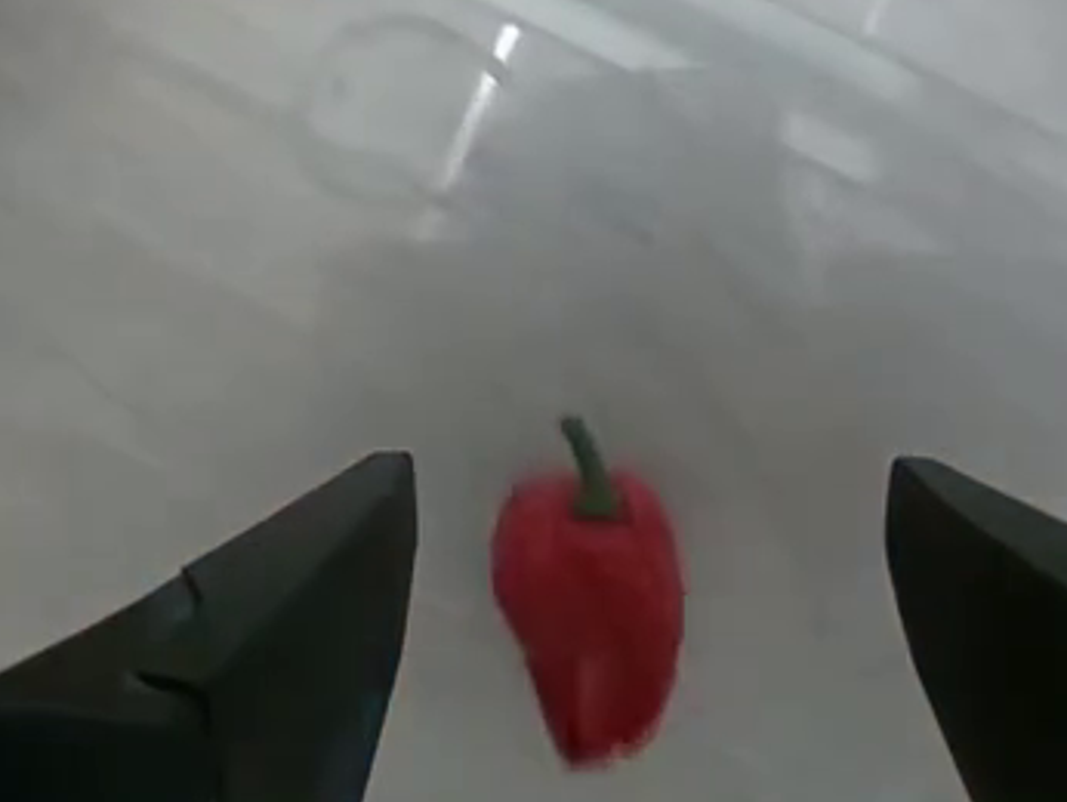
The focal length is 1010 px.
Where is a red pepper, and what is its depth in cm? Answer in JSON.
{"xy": [584, 547], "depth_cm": 13.2}
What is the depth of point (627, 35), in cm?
13.7
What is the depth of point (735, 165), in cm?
13.9
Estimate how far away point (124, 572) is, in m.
0.154
